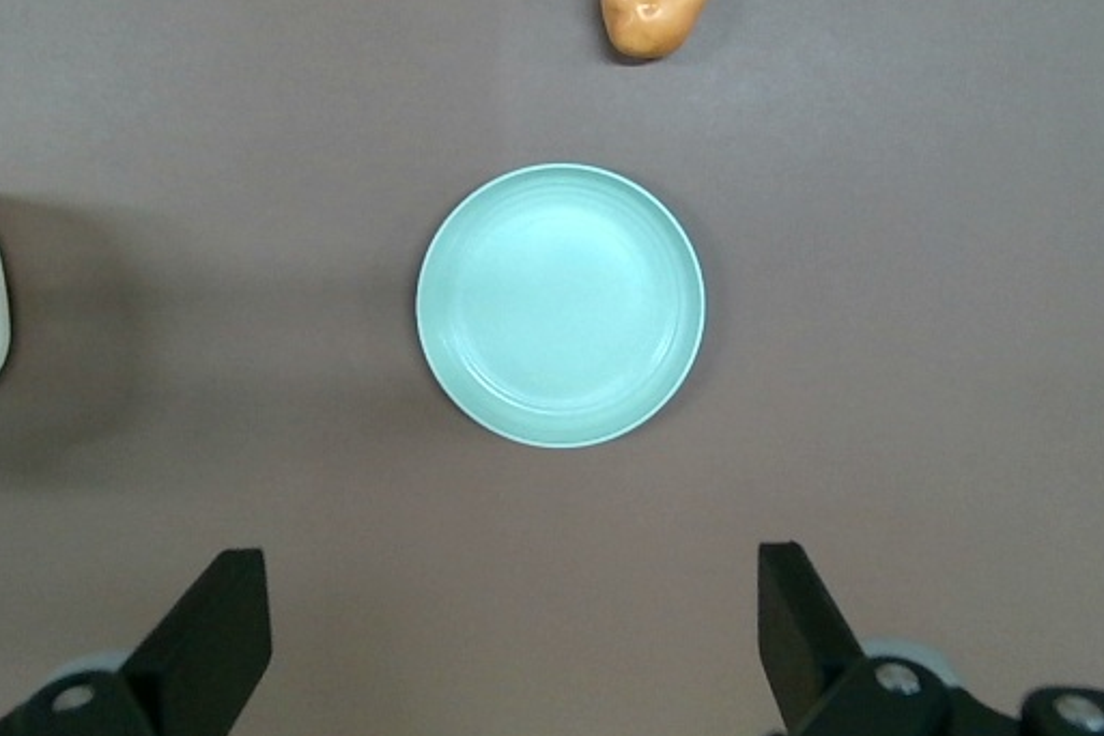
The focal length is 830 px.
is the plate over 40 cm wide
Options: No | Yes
No
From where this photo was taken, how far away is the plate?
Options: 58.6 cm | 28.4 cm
58.6 cm
